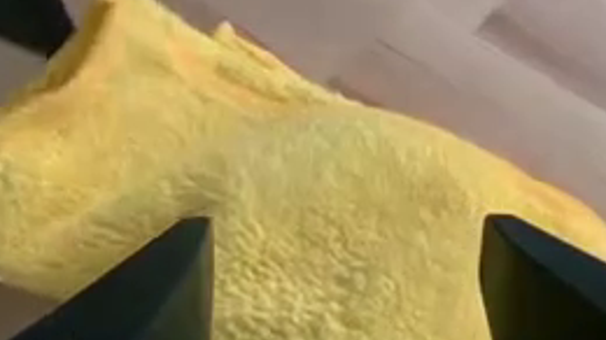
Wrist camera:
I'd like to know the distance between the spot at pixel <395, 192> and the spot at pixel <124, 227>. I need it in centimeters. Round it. 6
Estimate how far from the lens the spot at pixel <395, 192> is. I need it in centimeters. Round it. 16
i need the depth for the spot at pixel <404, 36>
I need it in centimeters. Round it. 24
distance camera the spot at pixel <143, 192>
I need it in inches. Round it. 6
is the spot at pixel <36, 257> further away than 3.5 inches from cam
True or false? True
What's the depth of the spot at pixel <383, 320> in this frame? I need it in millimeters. 146
